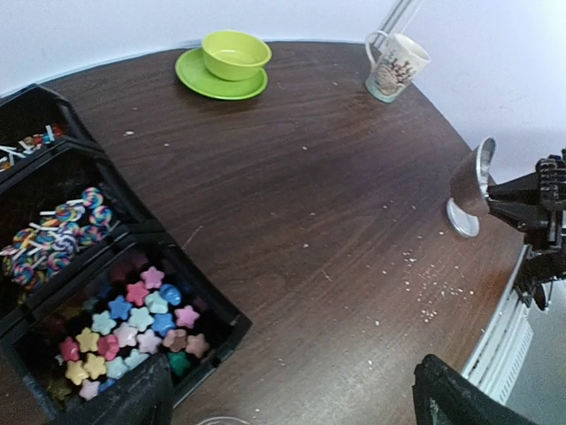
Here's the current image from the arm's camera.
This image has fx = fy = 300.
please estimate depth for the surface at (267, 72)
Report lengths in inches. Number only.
19.8

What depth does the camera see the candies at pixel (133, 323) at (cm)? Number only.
23.5

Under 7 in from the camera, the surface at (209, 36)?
No.

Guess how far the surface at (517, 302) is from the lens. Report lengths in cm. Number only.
47.4

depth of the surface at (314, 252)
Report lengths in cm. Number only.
35.8

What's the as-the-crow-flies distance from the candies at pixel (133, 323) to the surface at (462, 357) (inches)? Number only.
17.1

